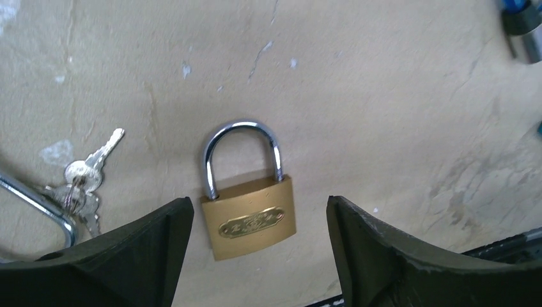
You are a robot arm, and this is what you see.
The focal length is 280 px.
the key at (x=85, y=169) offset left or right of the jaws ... 0.103m left
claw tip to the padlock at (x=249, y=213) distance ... 0.050m
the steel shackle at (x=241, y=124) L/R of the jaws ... left
